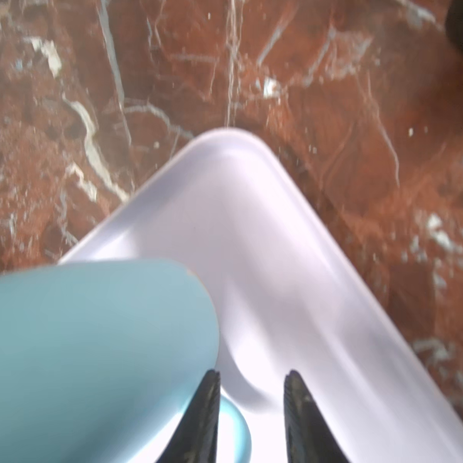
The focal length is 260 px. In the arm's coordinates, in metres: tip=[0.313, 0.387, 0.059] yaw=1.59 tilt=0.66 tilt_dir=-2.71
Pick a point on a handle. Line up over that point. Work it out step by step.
Handle: pixel (238, 424)
Going straight down, the gripper lands at: (270, 348)
Offset right in the picture ≈ -0.017 m
Offset up in the picture ≈ -0.036 m
Picture right, in the arm's axes = (cos(yaw), sin(yaw)) = (cos(1.59), sin(1.59)) = (-0.019, 1.000)
Picture up, in the arm's axes = (-sin(yaw), cos(yaw)) = (-1.000, -0.019)
Move = offset right · picture right + offset up · picture up = -0.017 · (-0.019, 1.000) + (-0.036) · (-1.000, -0.019) = (0.036, -0.016) m
New position = tip + move = (0.313, 0.387) + (0.036, -0.016) = (0.349, 0.371) m
Length of the move = √(0.036² + (-0.016)²) = 0.039 m
Already lined up (within 0.02 m)? 0.039 ≥ 0.02, so no
